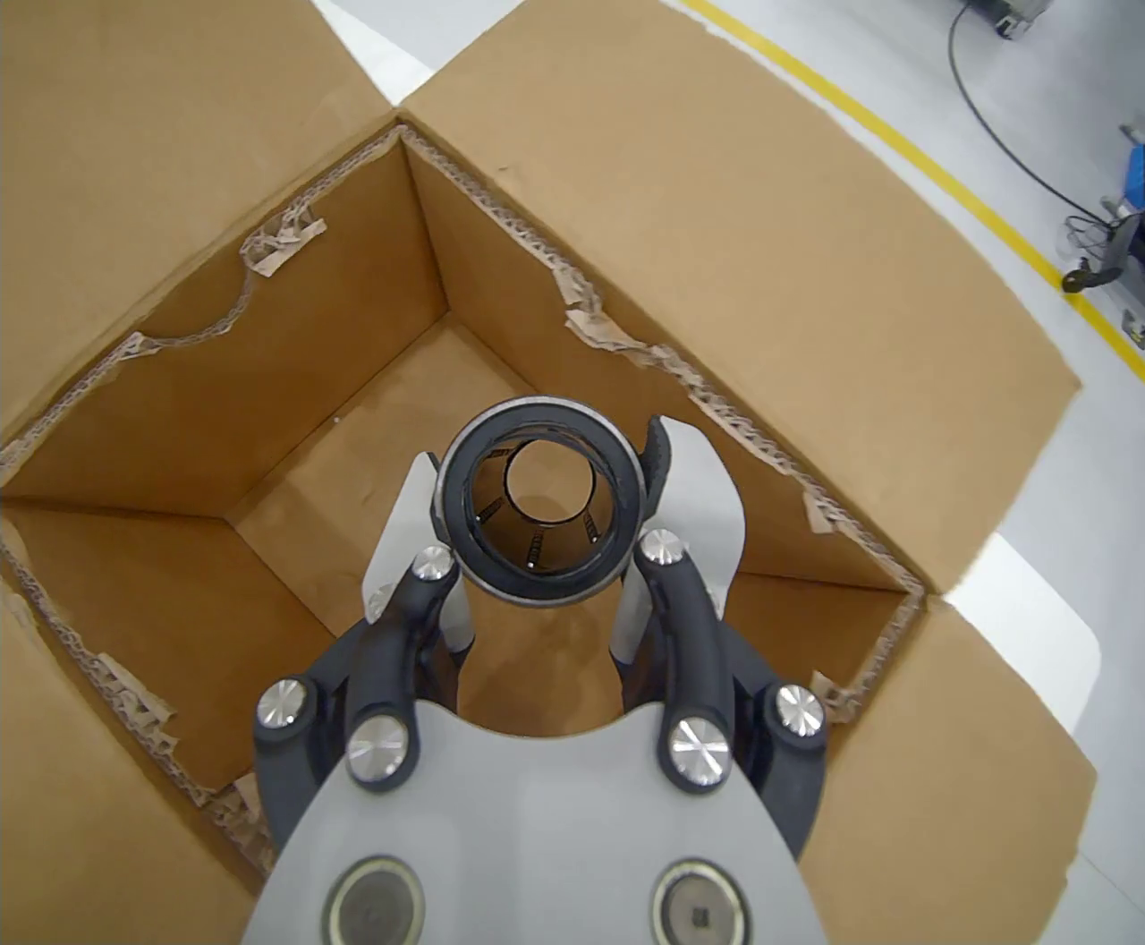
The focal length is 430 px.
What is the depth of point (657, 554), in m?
0.082
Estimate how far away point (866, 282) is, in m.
0.165
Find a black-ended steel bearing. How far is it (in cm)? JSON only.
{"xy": [522, 559], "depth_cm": 10.1}
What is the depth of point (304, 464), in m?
0.292
